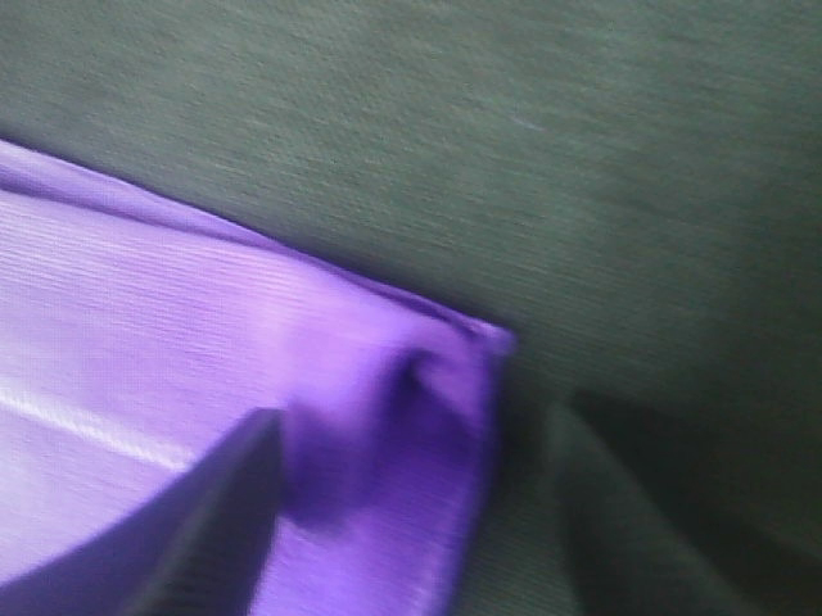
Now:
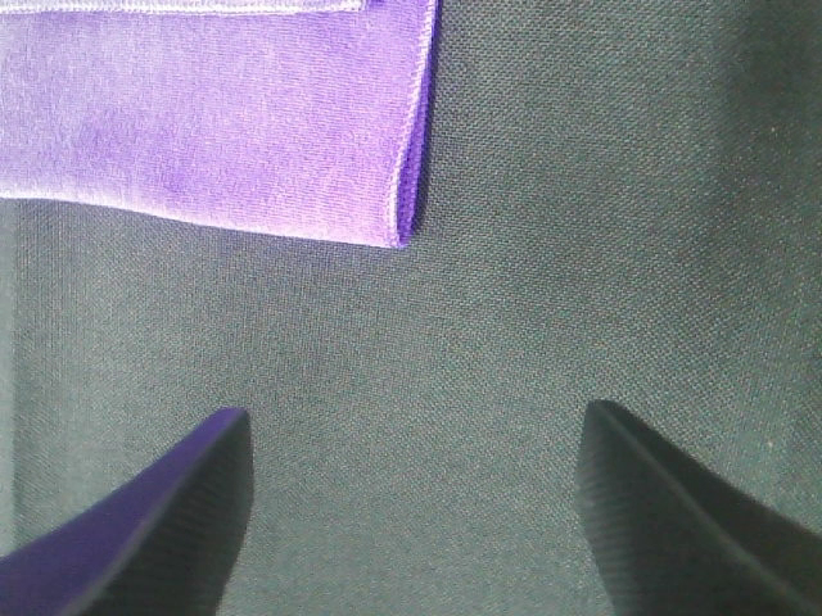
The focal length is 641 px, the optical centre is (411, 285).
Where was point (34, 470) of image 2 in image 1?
out of view
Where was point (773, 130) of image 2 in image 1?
out of view
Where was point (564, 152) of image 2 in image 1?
out of view
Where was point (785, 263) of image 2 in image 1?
out of view
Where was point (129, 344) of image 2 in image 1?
out of view
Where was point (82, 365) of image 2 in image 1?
out of view
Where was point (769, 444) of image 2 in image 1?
out of view
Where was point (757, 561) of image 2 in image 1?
on the gripper
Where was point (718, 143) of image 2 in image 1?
out of view
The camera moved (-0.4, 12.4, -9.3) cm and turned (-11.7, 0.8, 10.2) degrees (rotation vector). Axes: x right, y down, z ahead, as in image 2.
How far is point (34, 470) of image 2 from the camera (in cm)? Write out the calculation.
In image 1: out of view, so can't triangulate
Estimated depth ≈ 32.1 cm
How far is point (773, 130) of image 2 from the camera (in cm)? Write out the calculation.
In image 1: out of view, so can't triangulate
Estimated depth ≈ 22.0 cm
